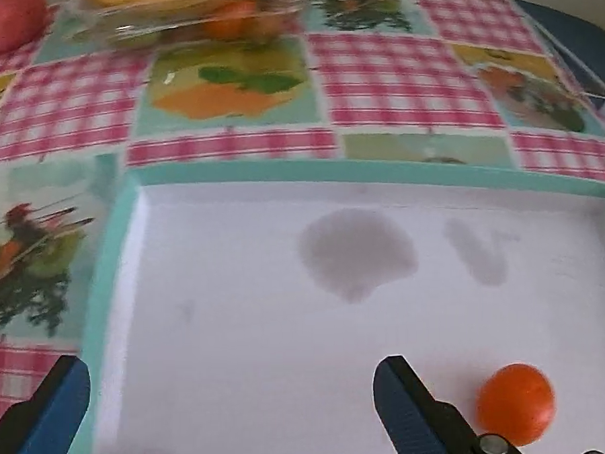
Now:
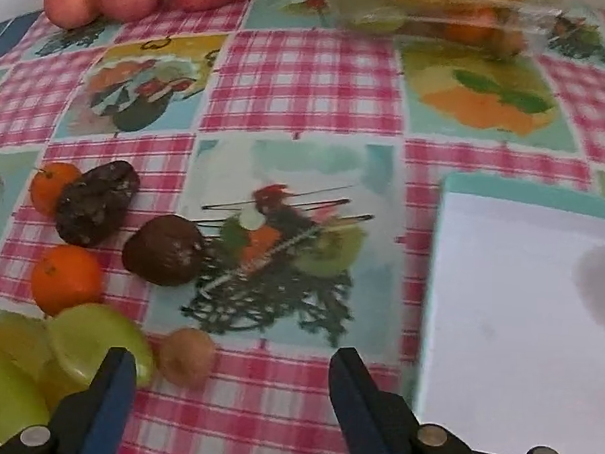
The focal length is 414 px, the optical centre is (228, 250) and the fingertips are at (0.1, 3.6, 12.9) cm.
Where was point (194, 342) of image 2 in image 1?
out of view
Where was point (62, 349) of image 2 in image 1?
out of view
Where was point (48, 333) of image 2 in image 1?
out of view
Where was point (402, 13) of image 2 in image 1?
[157, 24]
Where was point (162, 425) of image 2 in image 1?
out of view
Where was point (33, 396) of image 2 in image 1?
out of view
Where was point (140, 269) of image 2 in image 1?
out of view
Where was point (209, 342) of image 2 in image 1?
out of view
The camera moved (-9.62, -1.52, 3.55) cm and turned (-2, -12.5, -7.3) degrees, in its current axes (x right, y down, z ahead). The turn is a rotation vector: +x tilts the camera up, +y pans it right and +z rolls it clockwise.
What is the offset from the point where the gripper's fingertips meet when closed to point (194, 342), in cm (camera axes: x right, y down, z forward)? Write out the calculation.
In image 1: out of view, so can't triangulate
Depth ≈ 17.0 cm
Right of the camera = (x − centre x) × depth ÷ focal length = (194 − 228) × 17.0 ÷ 414 = -1.4 cm
Down from the camera = (y − centre y) × depth ÷ focal length = (342 − 250) × 17.0 ÷ 414 = 3.8 cm
From the fingertips = (right, down, depth) − fingertips = (-1.4, 3.8, 17.0) − (0.1, 3.6, 12.9) = (-1.5, 0.2, 4.1) cm
Would the fingertips close on that exact spot? no
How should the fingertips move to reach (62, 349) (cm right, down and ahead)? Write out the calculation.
In image 1: out of view, so can't triangulate
Depth ≈ 16.7 cm
Right of the camera ≈ -7.3 cm
Down from the camera ≈ 4.3 cm
From the fingertips = (right, down, depth) − fingertips = (-7.3, 4.3, 16.7) − (0.1, 3.6, 12.9) = (-7.4, 0.7, 3.8) cm
Would the fingertips close on that exact spot? no
